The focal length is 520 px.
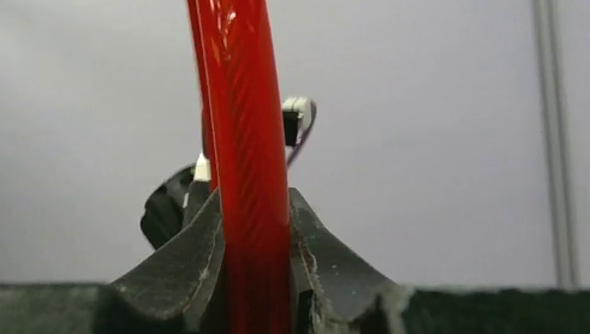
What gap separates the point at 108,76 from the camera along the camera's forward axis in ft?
2.558

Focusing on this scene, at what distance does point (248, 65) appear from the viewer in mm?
89

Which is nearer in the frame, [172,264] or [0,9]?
[172,264]

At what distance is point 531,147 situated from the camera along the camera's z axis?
0.944m

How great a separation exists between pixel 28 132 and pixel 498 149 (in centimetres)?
77.8

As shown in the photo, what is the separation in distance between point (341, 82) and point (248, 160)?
77.5 centimetres

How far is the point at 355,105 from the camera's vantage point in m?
0.860

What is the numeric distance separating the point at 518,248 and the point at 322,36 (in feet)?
1.693

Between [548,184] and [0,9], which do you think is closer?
[0,9]

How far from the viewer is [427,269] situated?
0.925 meters

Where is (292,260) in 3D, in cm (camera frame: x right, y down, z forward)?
(-0.1, 1.8, 10.1)

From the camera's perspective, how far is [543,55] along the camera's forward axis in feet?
3.015

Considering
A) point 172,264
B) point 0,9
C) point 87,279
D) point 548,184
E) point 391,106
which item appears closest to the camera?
point 172,264

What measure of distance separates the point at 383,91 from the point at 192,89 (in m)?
0.314

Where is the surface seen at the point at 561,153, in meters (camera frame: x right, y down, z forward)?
(0.468, -0.026, 0.943)

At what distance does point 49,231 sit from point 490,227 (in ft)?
2.426

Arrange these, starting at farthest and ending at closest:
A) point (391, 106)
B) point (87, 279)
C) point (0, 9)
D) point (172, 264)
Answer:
point (391, 106)
point (87, 279)
point (0, 9)
point (172, 264)

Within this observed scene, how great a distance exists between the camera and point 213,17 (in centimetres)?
8.8

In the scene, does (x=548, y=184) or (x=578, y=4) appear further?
(x=548, y=184)

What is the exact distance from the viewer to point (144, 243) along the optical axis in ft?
2.700

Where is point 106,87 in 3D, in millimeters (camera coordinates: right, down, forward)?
(-292, -124, 781)

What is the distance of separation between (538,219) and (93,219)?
2.524ft

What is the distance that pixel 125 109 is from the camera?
31.15 inches
